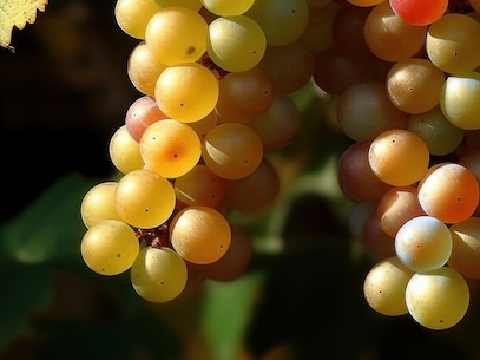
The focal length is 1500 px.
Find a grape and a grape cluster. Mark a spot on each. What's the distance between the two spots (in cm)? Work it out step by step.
Grape: pixel (438, 298), depth ≈ 40.3 cm
Grape cluster: pixel (449, 58), depth ≈ 41.0 cm
Difference in the image plane ≈ 6.4 cm
Depth difference = 41.0 - 40.3 = 0.7 cm
Distance = √(difference in the image plane² + depth difference²) = √(6.4² + 0.7²) = 6.4 cm
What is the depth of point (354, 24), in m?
0.434
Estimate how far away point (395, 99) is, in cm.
41.7
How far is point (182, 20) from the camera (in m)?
0.413
